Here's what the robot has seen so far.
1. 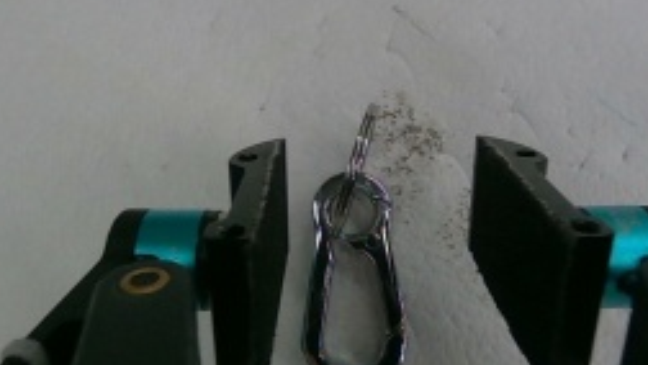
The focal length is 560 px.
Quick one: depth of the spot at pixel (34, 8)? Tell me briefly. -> Depth: 154mm.
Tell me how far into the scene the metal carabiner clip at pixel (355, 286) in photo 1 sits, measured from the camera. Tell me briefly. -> About 131mm.
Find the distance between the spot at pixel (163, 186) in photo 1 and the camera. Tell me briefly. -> About 140mm.
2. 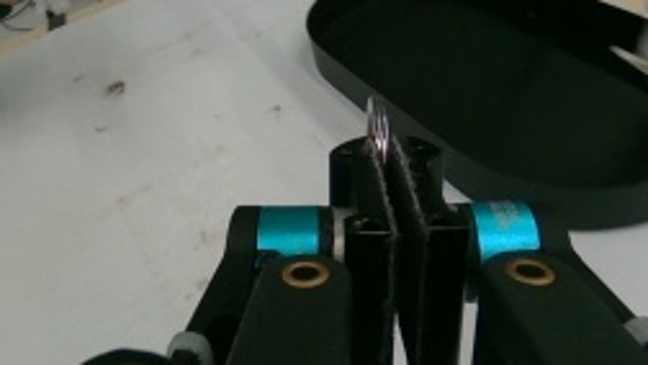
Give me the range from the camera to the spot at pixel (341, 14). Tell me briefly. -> Maybe 455mm.
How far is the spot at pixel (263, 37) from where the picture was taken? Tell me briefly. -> 468mm or so.
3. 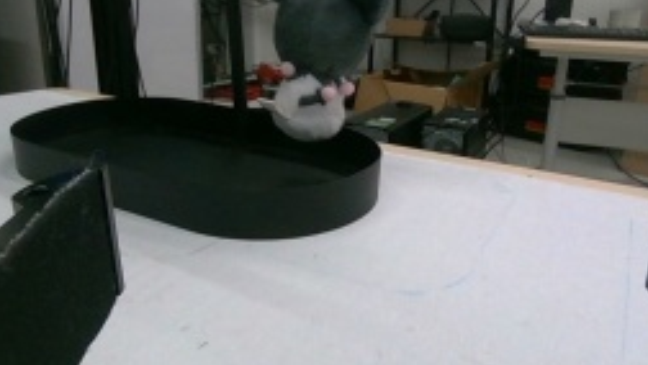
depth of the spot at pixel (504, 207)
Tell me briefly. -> It's about 363mm away.
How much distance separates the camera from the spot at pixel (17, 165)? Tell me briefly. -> Close to 403mm.
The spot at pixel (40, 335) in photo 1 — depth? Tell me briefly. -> 67mm from the camera.
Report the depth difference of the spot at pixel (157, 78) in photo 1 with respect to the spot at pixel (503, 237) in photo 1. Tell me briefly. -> The gap is 55mm.
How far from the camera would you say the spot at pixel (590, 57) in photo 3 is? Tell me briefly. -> Maybe 1287mm.
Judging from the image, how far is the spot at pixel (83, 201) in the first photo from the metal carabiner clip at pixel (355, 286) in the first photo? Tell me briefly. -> roughly 72mm
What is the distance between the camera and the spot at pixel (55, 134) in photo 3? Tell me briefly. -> About 479mm from the camera.
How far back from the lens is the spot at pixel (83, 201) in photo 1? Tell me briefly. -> The camera is 141mm from the spot at pixel (83, 201) in photo 1.
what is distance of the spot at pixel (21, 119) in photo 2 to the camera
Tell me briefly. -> 454mm or so.
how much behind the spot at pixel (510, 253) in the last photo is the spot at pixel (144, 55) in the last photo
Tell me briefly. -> Close to 2110mm.
